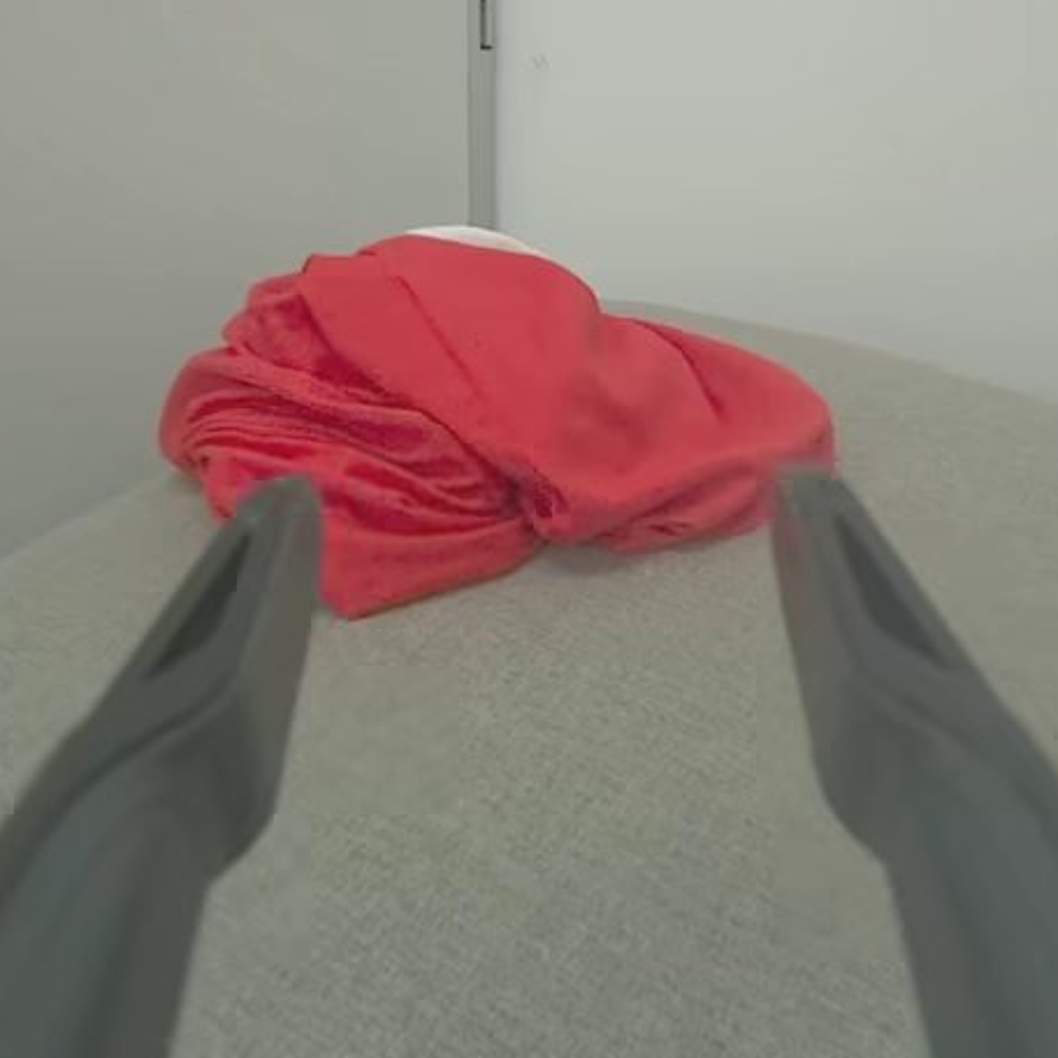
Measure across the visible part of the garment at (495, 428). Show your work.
Real size ≈ 12.0 cm
Opposite edges: (451, 232), (525, 562)
Size in pixels = √((525 − 451)² + (562 − 232)²) = 338 px
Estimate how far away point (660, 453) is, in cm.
39.0
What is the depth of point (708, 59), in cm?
75.6
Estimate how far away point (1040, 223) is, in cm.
67.5
